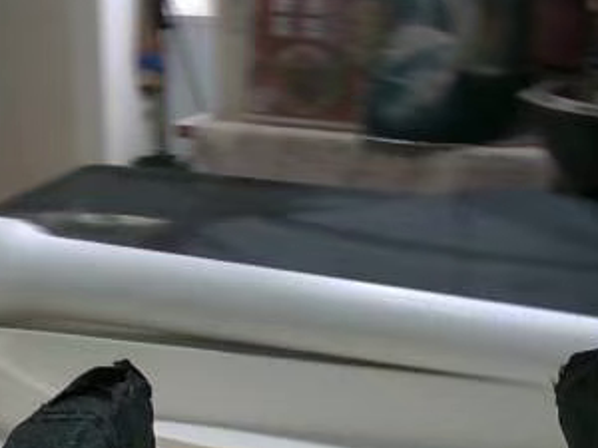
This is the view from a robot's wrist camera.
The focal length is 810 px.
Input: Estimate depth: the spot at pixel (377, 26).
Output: Approx. 104.8 cm.
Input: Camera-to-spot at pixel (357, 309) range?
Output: Approx. 30.2 cm.
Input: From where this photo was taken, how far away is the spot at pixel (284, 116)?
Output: Approx. 110.5 cm.
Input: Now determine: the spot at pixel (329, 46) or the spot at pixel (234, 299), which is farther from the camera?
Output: The spot at pixel (329, 46).
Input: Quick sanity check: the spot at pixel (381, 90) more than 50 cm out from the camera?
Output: Yep.
